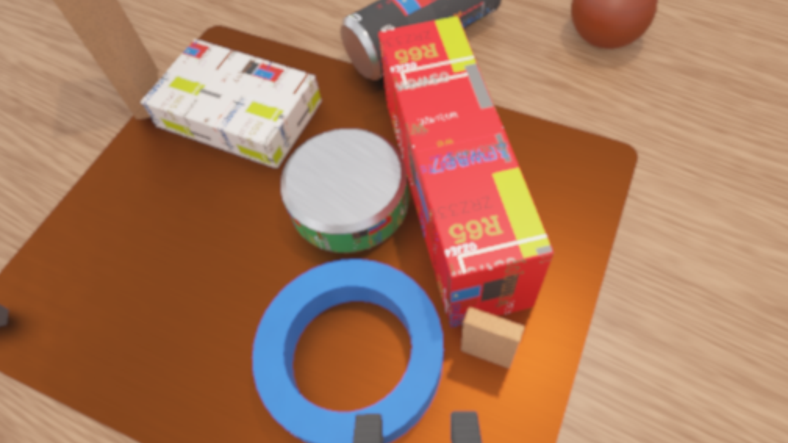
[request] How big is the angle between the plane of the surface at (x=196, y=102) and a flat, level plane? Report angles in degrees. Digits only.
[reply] 0
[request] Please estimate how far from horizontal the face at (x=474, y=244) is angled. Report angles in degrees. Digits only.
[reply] 0
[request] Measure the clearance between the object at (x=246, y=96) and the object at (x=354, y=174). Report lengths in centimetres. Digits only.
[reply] 2.3
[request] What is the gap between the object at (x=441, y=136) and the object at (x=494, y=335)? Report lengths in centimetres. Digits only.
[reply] 0.9
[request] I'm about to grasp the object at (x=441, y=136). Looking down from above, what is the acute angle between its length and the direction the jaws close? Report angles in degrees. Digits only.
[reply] 78
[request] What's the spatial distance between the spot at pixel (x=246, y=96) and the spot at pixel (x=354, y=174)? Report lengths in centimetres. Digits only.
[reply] 11.6
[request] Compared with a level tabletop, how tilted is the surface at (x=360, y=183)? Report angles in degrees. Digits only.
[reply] 0
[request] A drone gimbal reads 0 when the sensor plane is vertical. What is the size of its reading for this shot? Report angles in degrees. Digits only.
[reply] 60
